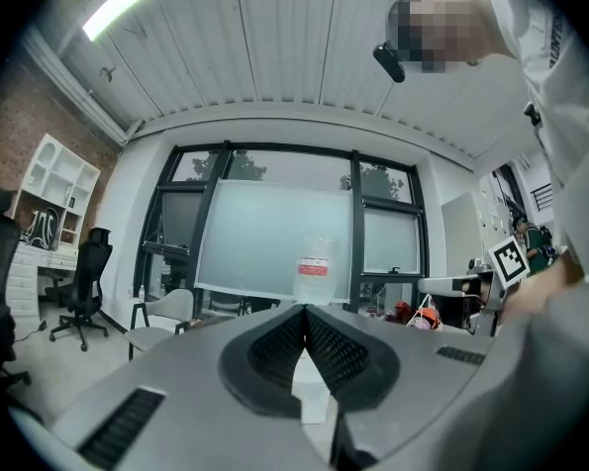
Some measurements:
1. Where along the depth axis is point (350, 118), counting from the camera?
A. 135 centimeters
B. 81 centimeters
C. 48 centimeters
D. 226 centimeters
A.
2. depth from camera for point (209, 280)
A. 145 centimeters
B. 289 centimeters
A.
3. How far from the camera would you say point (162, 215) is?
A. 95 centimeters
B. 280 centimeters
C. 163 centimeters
C.
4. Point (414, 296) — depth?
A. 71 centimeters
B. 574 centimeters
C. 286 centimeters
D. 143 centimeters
D.
